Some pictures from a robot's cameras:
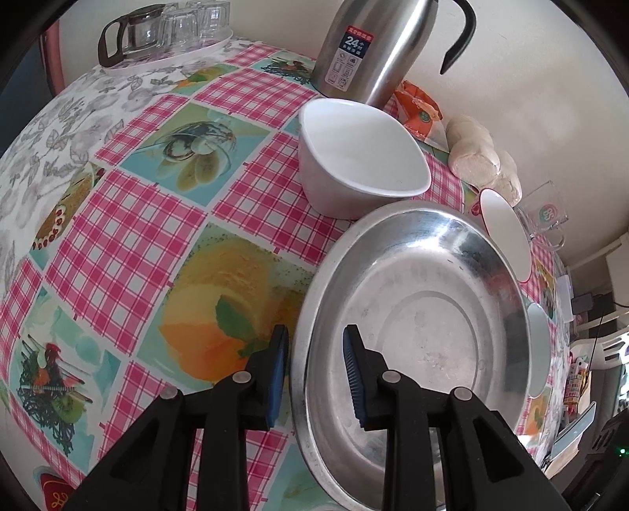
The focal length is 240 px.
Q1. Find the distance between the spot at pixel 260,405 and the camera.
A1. roughly 0.068 m

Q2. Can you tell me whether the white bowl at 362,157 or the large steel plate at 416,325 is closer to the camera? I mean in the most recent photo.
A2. the large steel plate

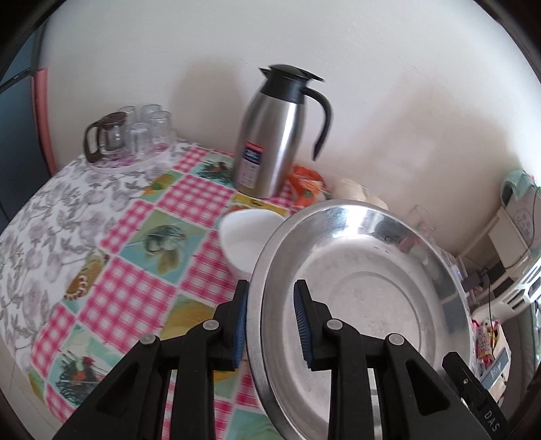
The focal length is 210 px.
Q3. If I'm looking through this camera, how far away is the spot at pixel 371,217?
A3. roughly 0.180 m

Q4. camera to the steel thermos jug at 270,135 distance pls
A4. roughly 0.344 m

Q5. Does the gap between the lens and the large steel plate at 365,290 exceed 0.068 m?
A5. yes

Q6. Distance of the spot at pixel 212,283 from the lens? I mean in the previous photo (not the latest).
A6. roughly 0.160 m

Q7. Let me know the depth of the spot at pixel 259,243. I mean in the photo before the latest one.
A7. roughly 0.179 m

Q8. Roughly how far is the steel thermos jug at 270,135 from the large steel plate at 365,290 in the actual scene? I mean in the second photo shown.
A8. roughly 0.302 m

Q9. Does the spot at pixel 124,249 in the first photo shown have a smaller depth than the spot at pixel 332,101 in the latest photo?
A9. yes

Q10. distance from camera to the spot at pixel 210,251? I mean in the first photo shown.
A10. roughly 0.166 m

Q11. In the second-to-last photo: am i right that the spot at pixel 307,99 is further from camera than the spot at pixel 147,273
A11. yes

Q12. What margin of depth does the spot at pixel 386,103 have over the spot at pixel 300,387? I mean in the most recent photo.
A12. roughly 0.265 m

